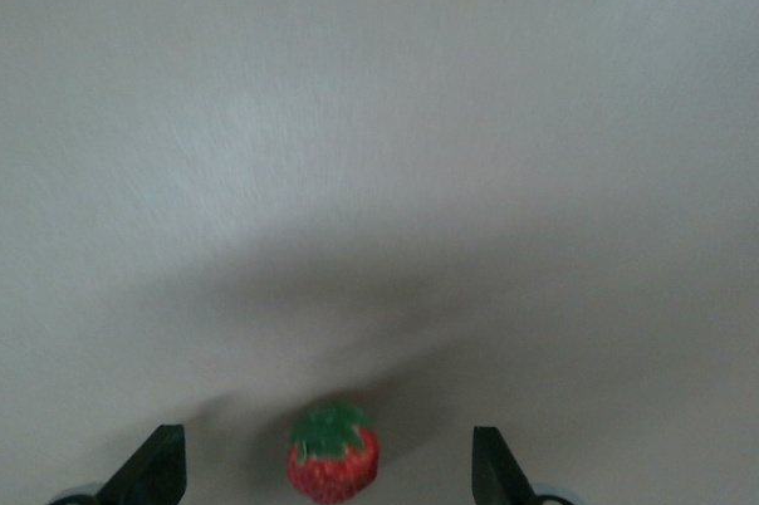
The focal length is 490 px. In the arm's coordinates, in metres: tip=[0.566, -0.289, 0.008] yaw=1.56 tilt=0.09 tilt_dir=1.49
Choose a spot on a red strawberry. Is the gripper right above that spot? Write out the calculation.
Red strawberry: at (333, 455)
Spot straight below the gripper: (330, 437)
Gap right in the image ≈ 0.001 m
Gap up in the image ≈ -0.004 m
Image right, in the arm's axes = (cos(yaw), sin(yaw)) = (cos(1.56), sin(1.56)) = (0.011, 1.000)
Image up, in the arm's axes = (-sin(yaw), cos(yaw)) = (-1.000, 0.011)
Move = gap right × image right + gap up × image up = 0.001 × (0.011, 1.000) + (-0.004) × (-1.000, 0.011) = (0.004, 0.001) m
New position = tip + move = (0.566, -0.289) + (0.004, 0.001) = (0.570, -0.288) m
Distance to move = √(0.004² + 0.001²) = 0.004 m
Lined up (within 0.02 m)? 0.004 < 0.02, so yes
